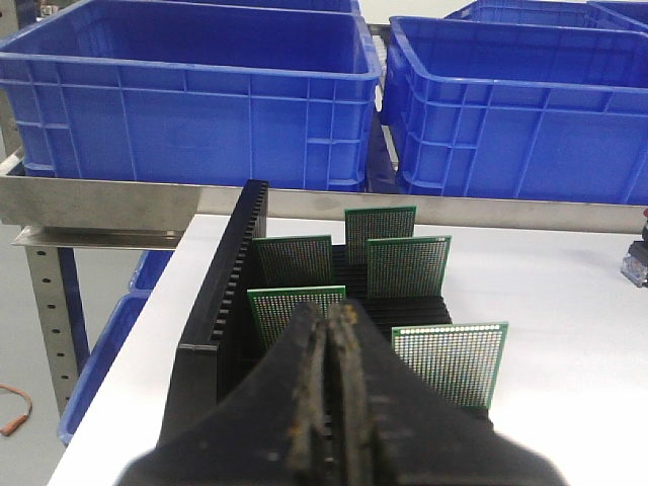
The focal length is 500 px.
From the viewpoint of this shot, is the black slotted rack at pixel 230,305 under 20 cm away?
no
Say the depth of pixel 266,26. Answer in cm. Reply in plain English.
79.6 cm, roughly.
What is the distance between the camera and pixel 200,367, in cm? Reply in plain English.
That's 24.2 cm.
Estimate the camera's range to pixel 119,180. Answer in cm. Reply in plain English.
The camera is 60.5 cm from pixel 119,180.
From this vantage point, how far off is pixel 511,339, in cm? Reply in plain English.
42.2 cm from the camera.
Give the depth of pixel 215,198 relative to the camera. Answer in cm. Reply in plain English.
Around 60.8 cm.
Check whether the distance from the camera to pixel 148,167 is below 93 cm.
yes
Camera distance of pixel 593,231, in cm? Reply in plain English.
Pixel 593,231 sits about 63.9 cm away.
